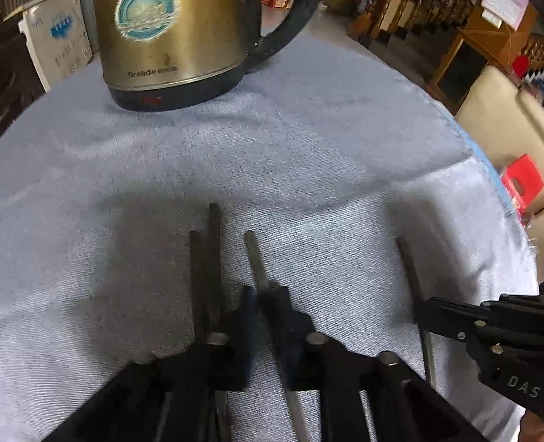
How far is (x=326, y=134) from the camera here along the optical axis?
200mm

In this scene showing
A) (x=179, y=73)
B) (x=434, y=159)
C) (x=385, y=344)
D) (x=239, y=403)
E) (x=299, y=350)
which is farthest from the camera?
(x=434, y=159)

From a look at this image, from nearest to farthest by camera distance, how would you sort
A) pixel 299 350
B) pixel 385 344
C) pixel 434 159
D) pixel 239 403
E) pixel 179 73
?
1. pixel 299 350
2. pixel 239 403
3. pixel 385 344
4. pixel 179 73
5. pixel 434 159

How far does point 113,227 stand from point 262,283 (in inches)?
4.18

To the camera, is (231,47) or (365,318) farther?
(231,47)

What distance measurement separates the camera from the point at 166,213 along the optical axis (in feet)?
0.472

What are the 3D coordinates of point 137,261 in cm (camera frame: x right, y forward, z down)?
(-8.2, 12.6, 2.4)

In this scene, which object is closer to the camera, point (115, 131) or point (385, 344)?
point (385, 344)

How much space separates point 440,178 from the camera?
20.9 cm

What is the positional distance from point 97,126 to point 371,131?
0.909 ft

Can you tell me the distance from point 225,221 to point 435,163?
0.784 ft

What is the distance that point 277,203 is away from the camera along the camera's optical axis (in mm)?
159

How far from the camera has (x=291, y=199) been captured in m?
0.163

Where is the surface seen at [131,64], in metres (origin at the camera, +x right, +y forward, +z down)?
(-0.119, 0.144, -0.138)

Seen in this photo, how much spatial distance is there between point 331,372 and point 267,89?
0.246 meters

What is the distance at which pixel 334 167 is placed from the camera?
0.600ft

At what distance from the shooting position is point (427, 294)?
146mm

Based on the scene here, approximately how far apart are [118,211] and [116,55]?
0.481 ft

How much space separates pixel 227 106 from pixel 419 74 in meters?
2.458

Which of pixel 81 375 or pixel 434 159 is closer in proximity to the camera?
pixel 81 375

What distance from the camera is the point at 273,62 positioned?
0.845 feet

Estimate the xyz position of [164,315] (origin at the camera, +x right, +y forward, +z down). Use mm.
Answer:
(-61, 116, 53)

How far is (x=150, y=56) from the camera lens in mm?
141
